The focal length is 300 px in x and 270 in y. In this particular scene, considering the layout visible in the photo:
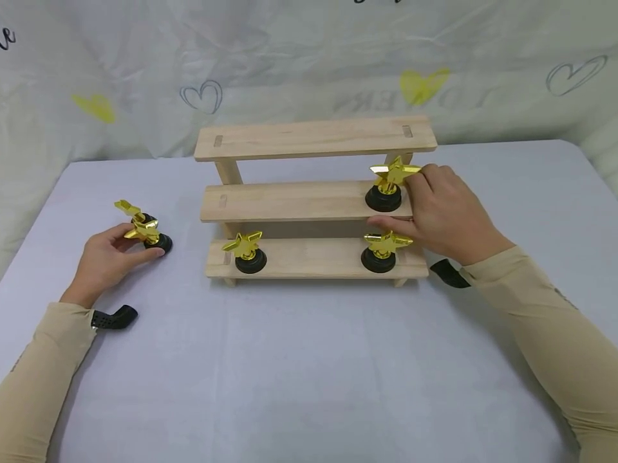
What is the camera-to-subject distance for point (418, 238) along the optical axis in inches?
15.41

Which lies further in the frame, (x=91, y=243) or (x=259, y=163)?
(x=259, y=163)

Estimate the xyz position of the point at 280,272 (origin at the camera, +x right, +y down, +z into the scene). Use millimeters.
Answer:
(-39, 63, 419)

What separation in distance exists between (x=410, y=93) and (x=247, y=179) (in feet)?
1.13

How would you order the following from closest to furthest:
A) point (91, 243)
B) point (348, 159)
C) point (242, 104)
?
point (91, 243), point (242, 104), point (348, 159)

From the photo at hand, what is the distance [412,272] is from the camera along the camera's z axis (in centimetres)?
41.6

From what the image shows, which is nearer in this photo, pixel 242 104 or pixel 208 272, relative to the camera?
pixel 208 272

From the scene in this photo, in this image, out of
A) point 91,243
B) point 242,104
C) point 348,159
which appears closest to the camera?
point 91,243

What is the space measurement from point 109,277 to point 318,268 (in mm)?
293

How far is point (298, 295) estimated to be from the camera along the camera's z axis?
17.43 inches

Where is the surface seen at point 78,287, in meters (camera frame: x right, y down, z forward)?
(-0.314, 0.086, 0.379)

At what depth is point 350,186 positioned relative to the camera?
423 millimetres

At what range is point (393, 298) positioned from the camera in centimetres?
44.2

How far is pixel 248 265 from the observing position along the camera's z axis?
16.24 inches

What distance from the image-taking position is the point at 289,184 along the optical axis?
423 millimetres

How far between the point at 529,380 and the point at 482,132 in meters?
0.49

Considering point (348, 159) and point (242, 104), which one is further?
point (348, 159)

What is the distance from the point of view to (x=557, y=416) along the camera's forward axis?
1.223ft

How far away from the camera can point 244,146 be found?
1.251ft

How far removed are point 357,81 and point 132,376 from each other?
24.31 inches

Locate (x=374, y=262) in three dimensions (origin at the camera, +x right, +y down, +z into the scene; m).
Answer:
(0.084, 0.045, 0.409)

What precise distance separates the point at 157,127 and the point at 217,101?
0.440 feet

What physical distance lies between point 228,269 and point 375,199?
221 mm
